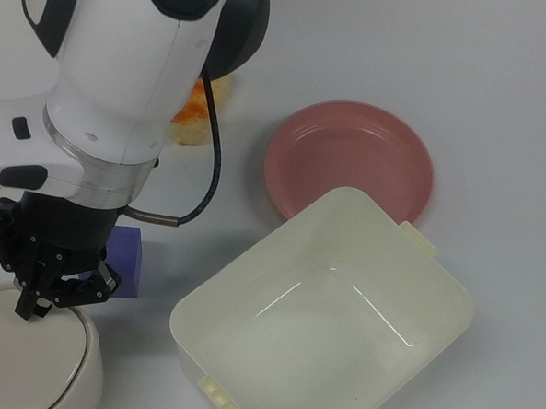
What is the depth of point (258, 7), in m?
0.601
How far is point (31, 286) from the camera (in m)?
0.707
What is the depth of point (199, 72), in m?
0.529
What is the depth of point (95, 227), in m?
0.615
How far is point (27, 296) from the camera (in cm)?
71.1
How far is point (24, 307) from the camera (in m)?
0.729
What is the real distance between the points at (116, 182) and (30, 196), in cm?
8.1
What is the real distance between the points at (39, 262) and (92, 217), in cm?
10.1
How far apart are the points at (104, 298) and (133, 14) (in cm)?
26.0
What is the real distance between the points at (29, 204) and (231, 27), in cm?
20.0
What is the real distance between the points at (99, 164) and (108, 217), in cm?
6.7
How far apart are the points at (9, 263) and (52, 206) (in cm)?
11.6
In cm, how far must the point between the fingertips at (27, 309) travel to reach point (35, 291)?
4.5
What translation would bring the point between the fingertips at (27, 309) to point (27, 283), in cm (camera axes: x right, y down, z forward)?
0.9, -2.4, -4.1
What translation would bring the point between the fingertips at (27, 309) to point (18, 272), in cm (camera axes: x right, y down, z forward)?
0.1, -3.4, -3.6
